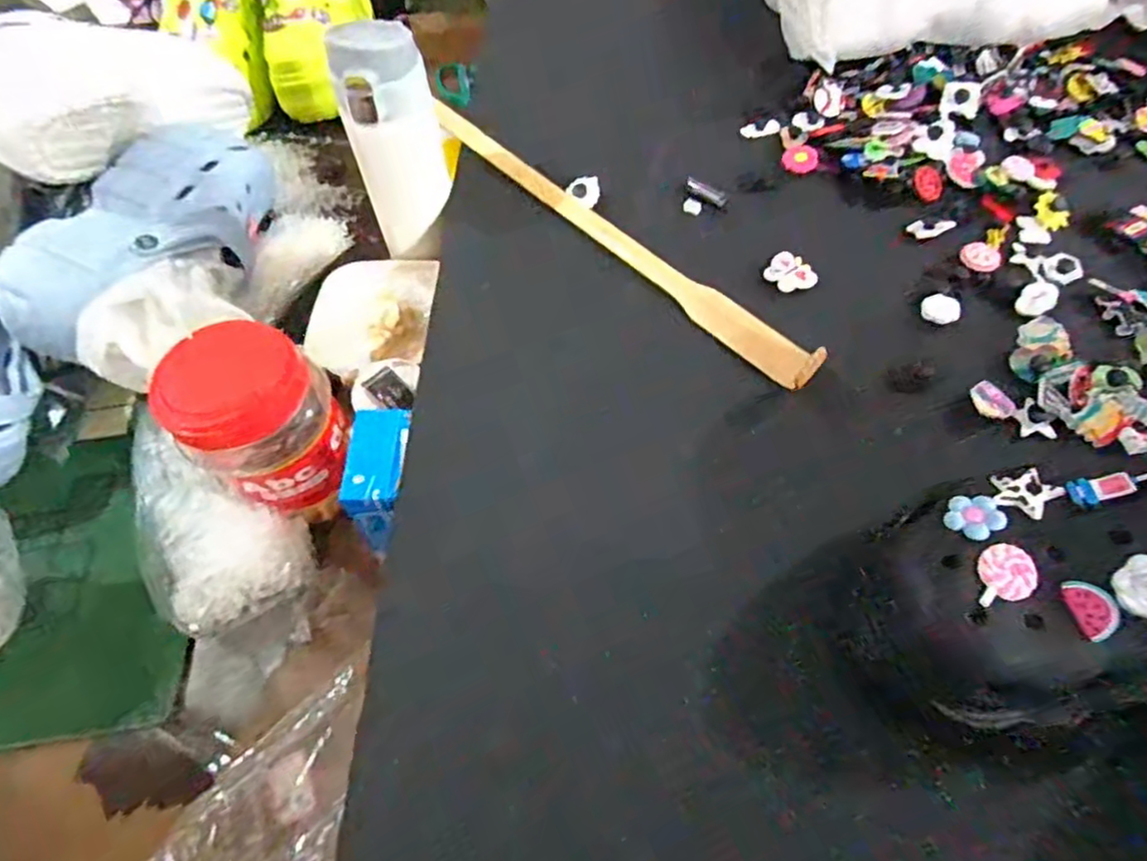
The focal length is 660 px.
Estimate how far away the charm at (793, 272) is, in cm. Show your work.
Endpoints: (772, 257), (812, 288)
Real span ~ 3.6 cm
Span in the image = sqrt((812 - 772)**2 + (288 - 257)**2) = 51 px
Depth = focal length * real span / span in the image = 660 * 3.6 / 51 = 46.6 cm
